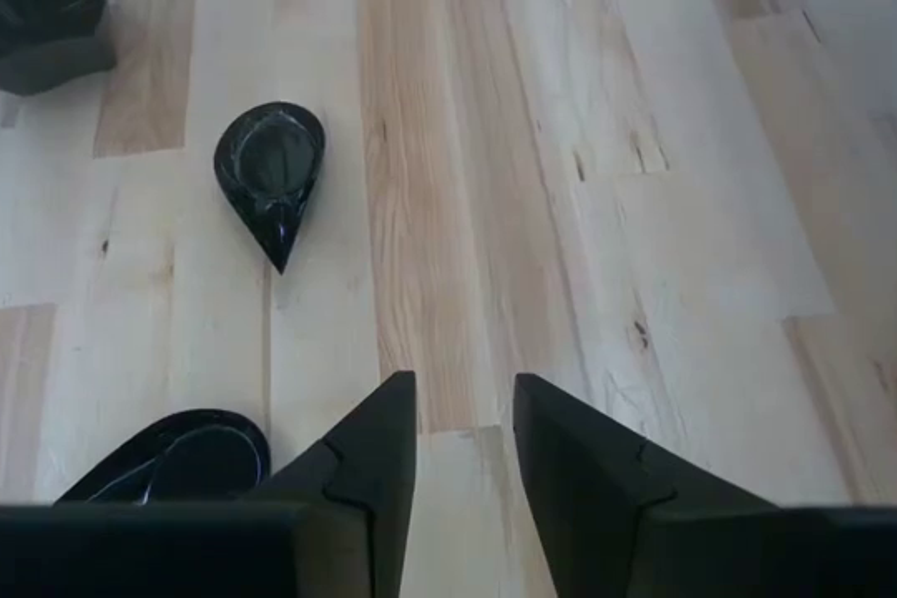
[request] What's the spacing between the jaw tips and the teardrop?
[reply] 0.166 metres
